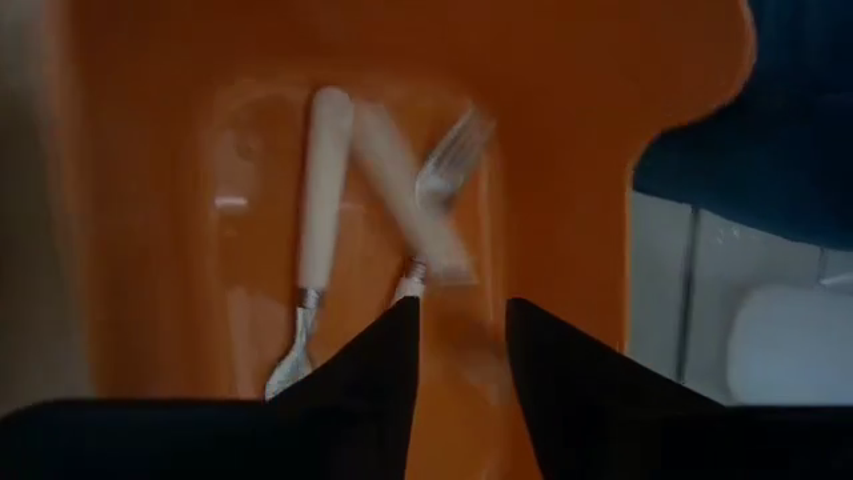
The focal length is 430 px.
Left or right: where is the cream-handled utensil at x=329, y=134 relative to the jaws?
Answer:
left
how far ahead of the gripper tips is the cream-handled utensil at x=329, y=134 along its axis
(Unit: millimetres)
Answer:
89
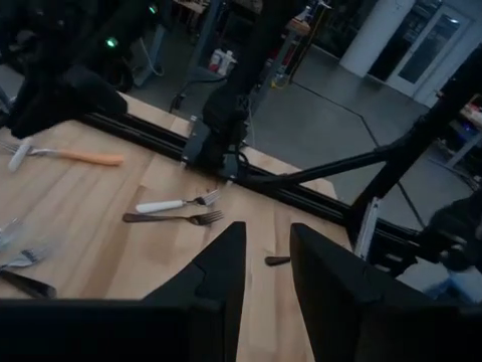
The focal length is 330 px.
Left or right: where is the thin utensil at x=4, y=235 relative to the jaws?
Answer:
left
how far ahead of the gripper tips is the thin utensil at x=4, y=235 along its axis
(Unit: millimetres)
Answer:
271
